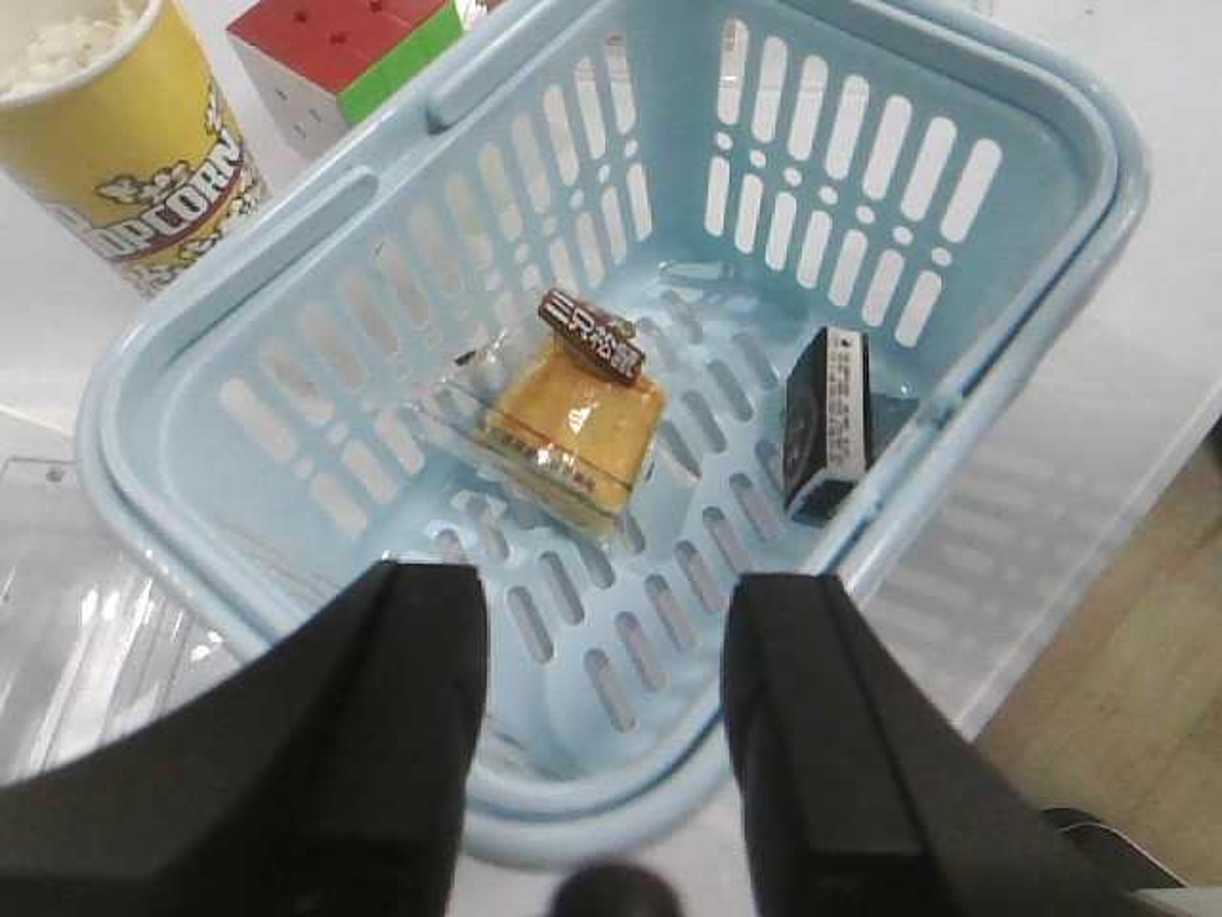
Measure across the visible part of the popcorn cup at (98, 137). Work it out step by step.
Actual size ≈ 9.6 cm
Opposite edges: (15, 179), (213, 80)
Size in pixels = √((213 − 15)² + (179 − 80)²) = 221 px
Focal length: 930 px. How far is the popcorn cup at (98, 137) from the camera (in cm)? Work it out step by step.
Distance from the camera = focal length × actual size ÷ size in pixels = 930 × 9.6 ÷ 221 = 40.4 cm
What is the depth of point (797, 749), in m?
0.081
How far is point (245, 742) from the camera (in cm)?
7.5
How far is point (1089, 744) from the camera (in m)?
1.102
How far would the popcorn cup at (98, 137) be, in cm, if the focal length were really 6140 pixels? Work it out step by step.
Distance from the camera = focal length × actual size ÷ size in pixels = 6140 × 9.6 ÷ 221 = 266.7 cm
